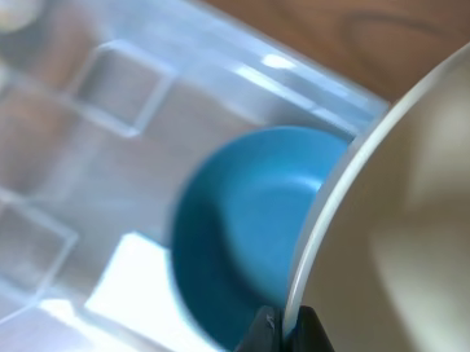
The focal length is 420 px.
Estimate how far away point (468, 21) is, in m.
0.40
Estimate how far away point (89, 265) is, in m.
0.37
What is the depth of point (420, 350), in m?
0.13
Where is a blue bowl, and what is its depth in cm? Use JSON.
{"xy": [249, 196], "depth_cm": 36.2}
